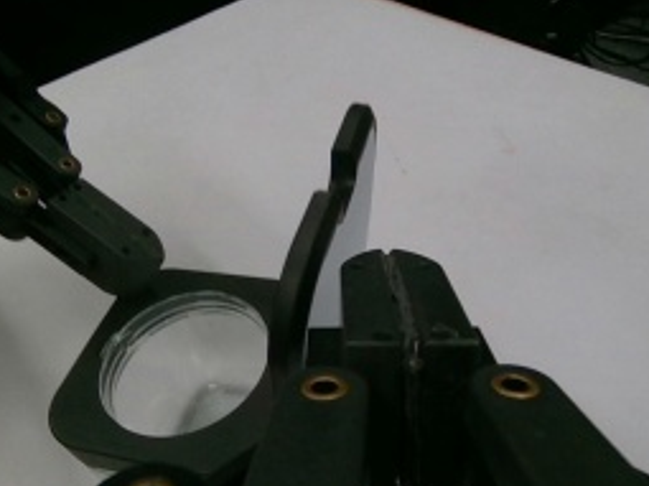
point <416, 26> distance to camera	501 millimetres
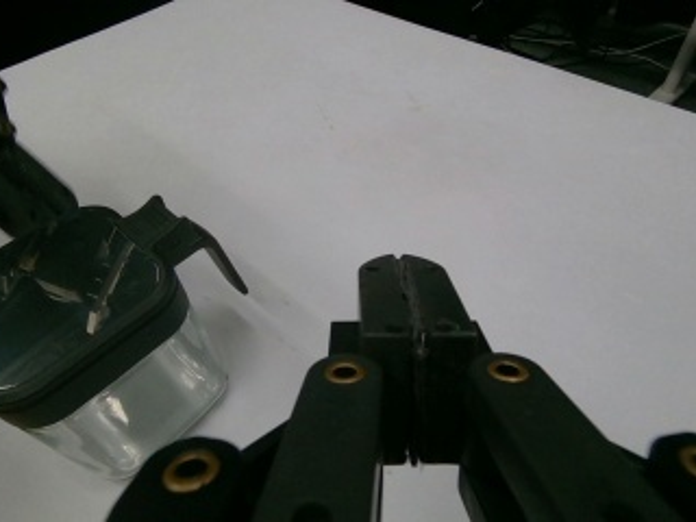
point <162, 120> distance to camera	396 millimetres
